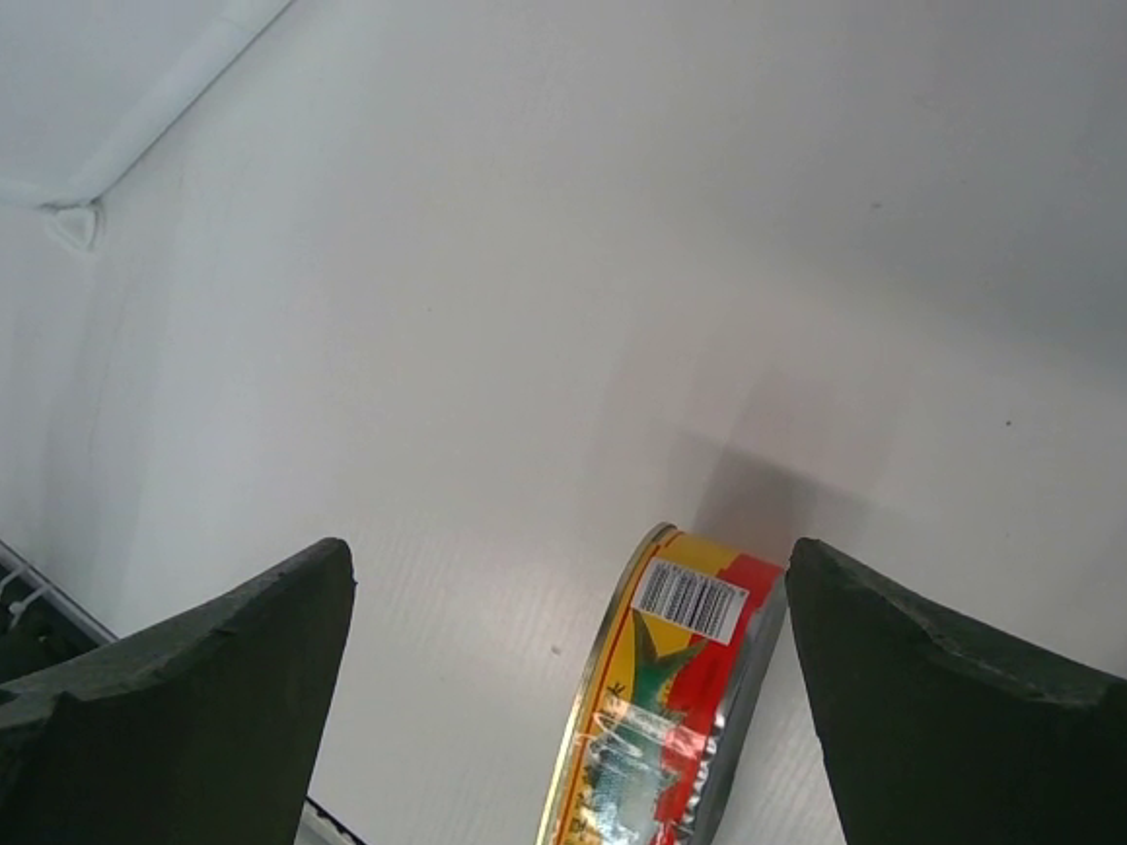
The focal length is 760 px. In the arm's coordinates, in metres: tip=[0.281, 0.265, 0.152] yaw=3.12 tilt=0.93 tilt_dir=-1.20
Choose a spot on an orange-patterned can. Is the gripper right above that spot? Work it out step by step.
Orange-patterned can: at (664, 701)
Going straight down, the gripper lands at: (748, 493)
Offset right in the image ≈ -0.007 m
Offset up in the image ≈ -0.055 m
Image right, in the arm's axes = (cos(yaw), sin(yaw)) = (cos(3.12), sin(3.12)) = (-1.000, 0.022)
Image up, in the arm's axes = (-sin(yaw), cos(yaw)) = (-0.022, -1.000)
Move = offset right × image right + offset up × image up = -0.007 × (-1.000, 0.022) + (-0.055) × (-0.022, -1.000) = (0.008, 0.055) m
New position = tip + move = (0.281, 0.265) + (0.008, 0.055) = (0.289, 0.320) m
Length of the move = √(0.008² + 0.055²) = 0.056 m
Lined up (within 0.02 m)? 0.056 ≥ 0.02, so no
